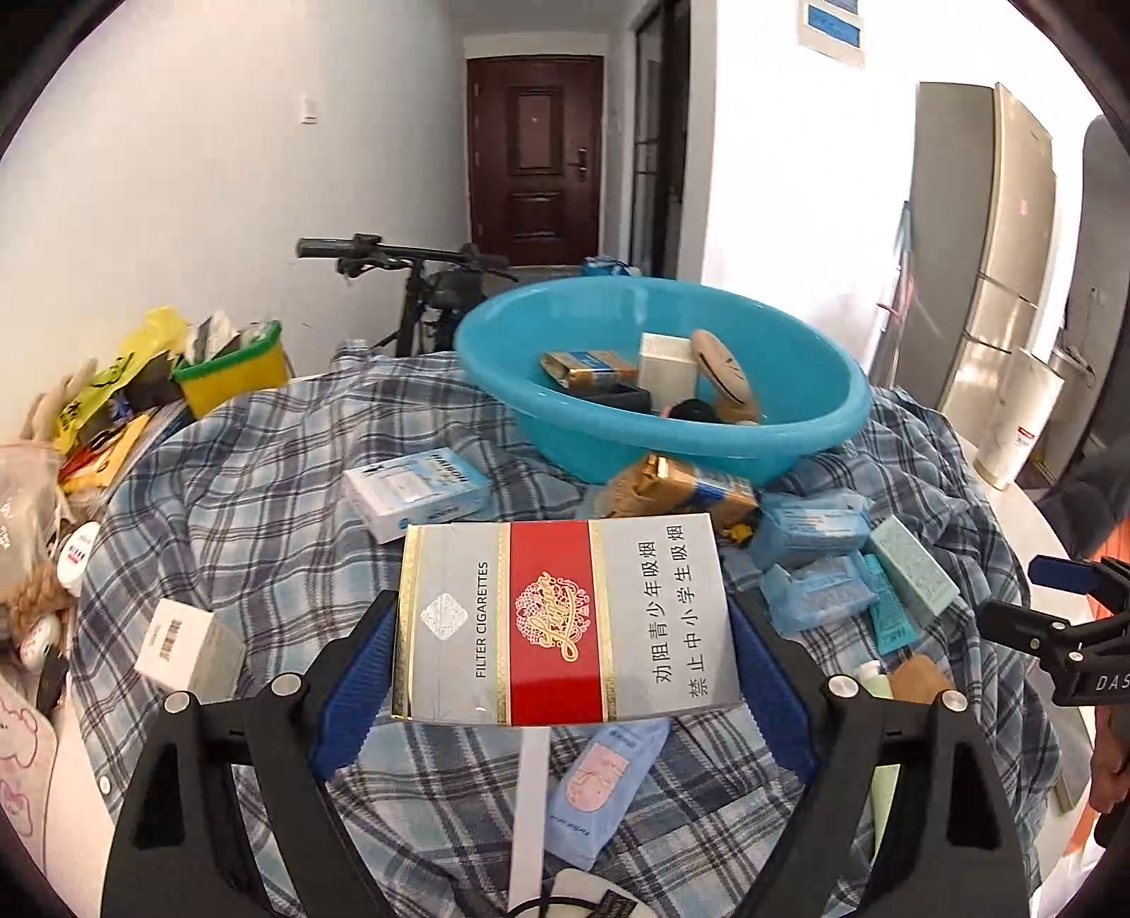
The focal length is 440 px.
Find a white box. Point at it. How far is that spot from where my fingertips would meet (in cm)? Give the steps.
Where the fingertips would meet: at (563, 590), depth ≈ 13.1 cm
White box: at (669, 371), depth ≈ 38.3 cm
Ahead = object depth - fingertip depth = 38.3 - 13.1 = 25.2 cm
Right of the fingertips ≈ 9.6 cm
Down from the fingertips ≈ -13.2 cm
Total distance = sqrt(ahead^2 + right^2 + down^2) = sqrt(25.2^2 + 9.6^2 + (-13.2)^2) = 30.0 cm
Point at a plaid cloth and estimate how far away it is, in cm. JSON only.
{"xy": [233, 521], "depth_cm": 27.1}
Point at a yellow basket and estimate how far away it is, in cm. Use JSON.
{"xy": [205, 383], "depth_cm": 35.0}
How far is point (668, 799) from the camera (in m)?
0.155
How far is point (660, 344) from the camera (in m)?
0.399
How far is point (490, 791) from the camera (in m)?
0.157
